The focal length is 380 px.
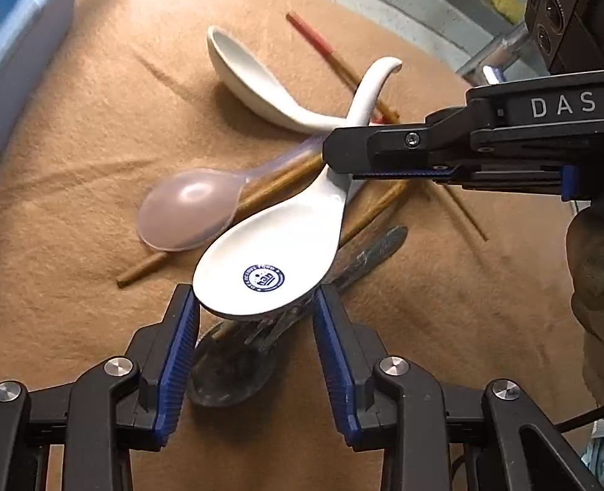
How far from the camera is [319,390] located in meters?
0.174

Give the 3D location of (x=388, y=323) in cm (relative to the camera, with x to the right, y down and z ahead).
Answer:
(4.9, 4.4, 20.7)

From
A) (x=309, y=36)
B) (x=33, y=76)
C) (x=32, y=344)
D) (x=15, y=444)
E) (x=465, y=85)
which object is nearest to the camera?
(x=15, y=444)

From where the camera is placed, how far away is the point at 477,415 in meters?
0.072

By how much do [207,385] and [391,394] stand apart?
86mm

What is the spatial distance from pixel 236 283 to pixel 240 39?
175 millimetres

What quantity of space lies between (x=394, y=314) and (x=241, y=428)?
0.105 metres

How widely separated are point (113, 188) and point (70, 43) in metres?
0.103

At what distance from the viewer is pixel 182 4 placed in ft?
0.665

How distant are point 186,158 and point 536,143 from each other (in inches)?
6.00

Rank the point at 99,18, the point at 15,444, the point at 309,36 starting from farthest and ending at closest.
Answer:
1. the point at 309,36
2. the point at 99,18
3. the point at 15,444

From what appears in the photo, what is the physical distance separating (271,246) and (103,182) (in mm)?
84

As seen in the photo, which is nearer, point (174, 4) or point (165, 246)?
point (165, 246)

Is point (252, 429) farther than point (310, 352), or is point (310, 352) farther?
point (310, 352)

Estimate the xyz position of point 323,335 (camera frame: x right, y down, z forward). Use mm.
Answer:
(6, 25, 104)

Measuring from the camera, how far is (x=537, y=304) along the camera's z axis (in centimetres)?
29.0

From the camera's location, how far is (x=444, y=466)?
55mm

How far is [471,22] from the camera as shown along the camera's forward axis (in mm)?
446

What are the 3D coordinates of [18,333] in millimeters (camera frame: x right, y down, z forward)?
(-109, 39, 117)

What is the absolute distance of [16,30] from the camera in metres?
0.099

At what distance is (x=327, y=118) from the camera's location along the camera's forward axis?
0.214 metres

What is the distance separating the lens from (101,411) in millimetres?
63
